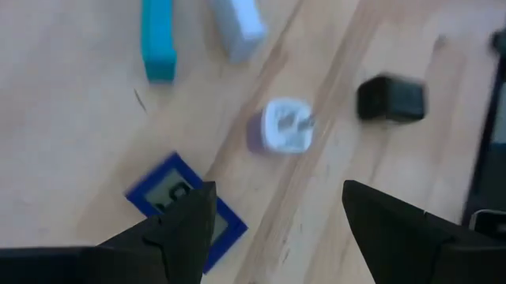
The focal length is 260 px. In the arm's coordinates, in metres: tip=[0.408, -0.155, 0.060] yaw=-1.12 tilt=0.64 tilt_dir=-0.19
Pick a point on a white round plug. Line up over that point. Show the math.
White round plug: pixel (284, 127)
Spot straight below the gripper: (232, 187)
Gap right in the image ≈ 0.017 m
Gap up in the image ≈ 0.034 m
Image right, in the arm's axes = (cos(yaw), sin(yaw)) = (cos(-1.12), sin(-1.12)) = (0.436, -0.900)
Image up, in the arm's axes = (-sin(yaw), cos(yaw)) = (0.900, 0.436)
Move = gap right · image right + gap up · image up = 0.017 · (0.436, -0.900) + 0.034 · (0.900, 0.436) = (0.038, 0.000) m
Goal = tip + move = (0.408, -0.155) + (0.038, 0.000) = (0.446, -0.155) m
Distance to move = √(0.038² + 0.000²) = 0.038 m
Lined up to begin with (within 0.02 m)? 0.038 ≥ 0.02, so no
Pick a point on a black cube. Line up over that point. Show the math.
Black cube: pixel (389, 98)
Spot straight below the gripper: (232, 187)
Gap right in the image ≈ 0.099 m
Gap up in the image ≈ 0.061 m
Image right, in the arm's axes = (cos(yaw), sin(yaw)) = (cos(-1.12), sin(-1.12)) = (0.436, -0.900)
Image up, in the arm's axes = (-sin(yaw), cos(yaw)) = (0.900, 0.436)
Move = gap right · image right + gap up · image up = 0.099 · (0.436, -0.900) + 0.061 · (0.900, 0.436) = (0.098, -0.063) m
Goal = tip + move = (0.408, -0.155) + (0.098, -0.063) = (0.506, -0.218) m
Distance to move = √(0.098² + (-0.063)²) = 0.117 m
Lined up to begin with (within 0.02 m)? 0.117 ≥ 0.02, so no
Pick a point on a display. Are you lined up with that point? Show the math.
Display: pixel (164, 188)
Spot straight below the gripper: (232, 187)
Gap right in the image ≈ -0.043 m
Gap up in the image ≈ 0.001 m
Image right, in the arm's axes = (cos(yaw), sin(yaw)) = (cos(-1.12), sin(-1.12)) = (0.436, -0.900)
Image up, in the arm's axes = (-sin(yaw), cos(yaw)) = (0.900, 0.436)
Move = gap right · image right + gap up · image up = -0.043 · (0.436, -0.900) + 0.001 · (0.900, 0.436) = (-0.018, 0.039) m
Goal = tip + move = (0.408, -0.155) + (-0.018, 0.039) = (0.390, -0.116) m
Distance to move = √((-0.018)² + 0.039²) = 0.043 m
Lined up (within 0.02 m)? 0.043 ≥ 0.02, so no
